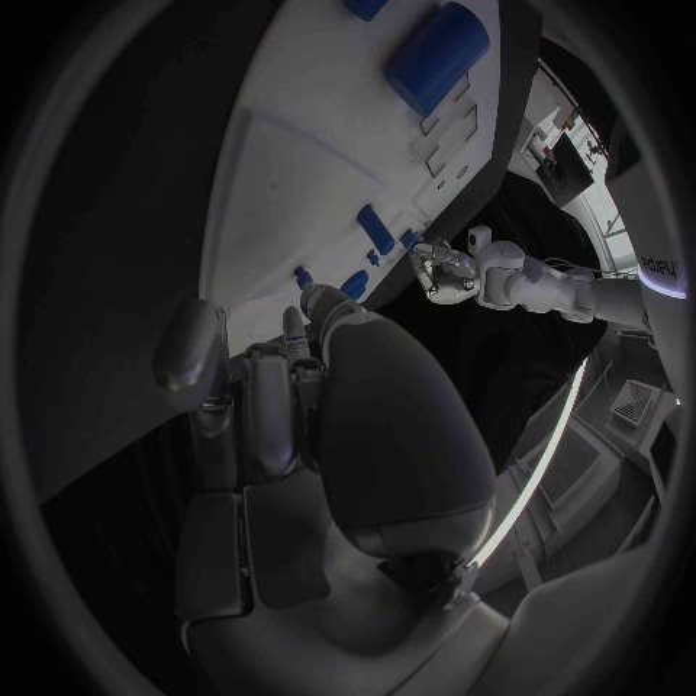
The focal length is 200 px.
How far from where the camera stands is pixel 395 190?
18.2 centimetres

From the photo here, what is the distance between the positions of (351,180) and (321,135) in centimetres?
3.7

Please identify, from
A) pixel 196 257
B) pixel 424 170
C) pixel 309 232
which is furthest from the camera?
pixel 424 170

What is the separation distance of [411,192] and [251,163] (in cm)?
20.2

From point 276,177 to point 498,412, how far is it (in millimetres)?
1205

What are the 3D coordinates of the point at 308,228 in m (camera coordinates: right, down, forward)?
(-0.026, -0.070, 0.131)

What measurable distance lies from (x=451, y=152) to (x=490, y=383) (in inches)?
39.12

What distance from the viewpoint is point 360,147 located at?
4.40 inches

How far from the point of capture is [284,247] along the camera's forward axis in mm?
131

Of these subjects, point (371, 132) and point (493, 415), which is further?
point (493, 415)

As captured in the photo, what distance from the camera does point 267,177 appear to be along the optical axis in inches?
3.14

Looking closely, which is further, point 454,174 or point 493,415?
point 493,415

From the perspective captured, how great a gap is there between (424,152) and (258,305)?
198mm

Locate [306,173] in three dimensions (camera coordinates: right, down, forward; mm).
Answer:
(-21, -80, 93)

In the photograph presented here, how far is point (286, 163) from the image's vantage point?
0.263 feet

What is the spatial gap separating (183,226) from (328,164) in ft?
0.298

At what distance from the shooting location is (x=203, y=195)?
7.8 centimetres

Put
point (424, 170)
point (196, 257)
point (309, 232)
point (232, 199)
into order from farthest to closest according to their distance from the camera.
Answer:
point (424, 170), point (309, 232), point (196, 257), point (232, 199)

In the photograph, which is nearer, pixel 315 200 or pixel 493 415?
pixel 315 200

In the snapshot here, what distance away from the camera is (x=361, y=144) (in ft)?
0.362

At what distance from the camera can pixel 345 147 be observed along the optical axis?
10.6 cm

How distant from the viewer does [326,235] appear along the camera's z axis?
15.3 centimetres

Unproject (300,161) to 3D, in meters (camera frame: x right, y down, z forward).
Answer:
(-0.023, -0.080, 0.085)
